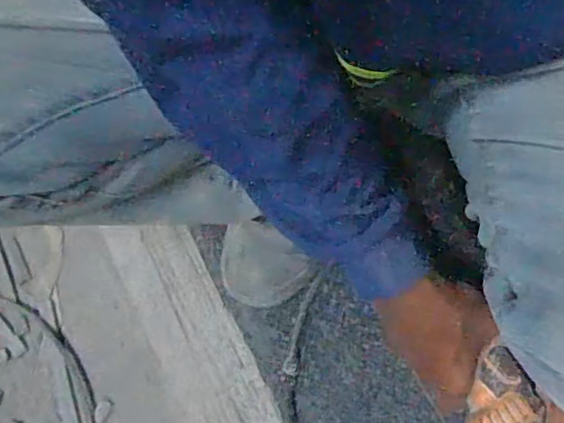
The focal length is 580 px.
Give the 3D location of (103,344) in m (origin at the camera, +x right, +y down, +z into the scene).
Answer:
(-0.245, 0.186, 0.803)

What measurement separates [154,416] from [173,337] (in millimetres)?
160

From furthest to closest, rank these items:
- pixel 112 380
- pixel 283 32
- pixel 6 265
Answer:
pixel 6 265 > pixel 112 380 > pixel 283 32

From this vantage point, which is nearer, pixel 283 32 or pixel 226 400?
pixel 283 32

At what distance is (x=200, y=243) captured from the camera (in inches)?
26.43

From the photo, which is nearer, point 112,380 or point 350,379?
point 350,379

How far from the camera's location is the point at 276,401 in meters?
0.58

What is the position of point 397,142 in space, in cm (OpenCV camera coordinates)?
(6.9, -4.0, 34.4)

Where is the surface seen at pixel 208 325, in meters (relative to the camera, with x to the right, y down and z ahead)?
(-0.082, 0.129, 0.645)

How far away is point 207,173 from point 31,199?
153mm

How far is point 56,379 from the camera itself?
790 mm

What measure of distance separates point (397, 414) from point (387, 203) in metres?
0.29

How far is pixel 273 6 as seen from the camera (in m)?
0.30

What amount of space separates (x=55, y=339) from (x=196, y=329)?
0.28m

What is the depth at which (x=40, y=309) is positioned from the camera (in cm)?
83.3

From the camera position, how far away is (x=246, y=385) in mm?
606

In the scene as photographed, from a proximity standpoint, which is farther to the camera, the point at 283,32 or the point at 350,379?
the point at 350,379

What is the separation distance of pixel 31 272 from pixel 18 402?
0.18 meters

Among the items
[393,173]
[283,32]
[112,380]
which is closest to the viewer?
[283,32]

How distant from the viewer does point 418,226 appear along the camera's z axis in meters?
0.36

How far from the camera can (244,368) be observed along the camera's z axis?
0.61 metres

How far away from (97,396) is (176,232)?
0.27 meters

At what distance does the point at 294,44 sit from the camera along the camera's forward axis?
0.32 meters
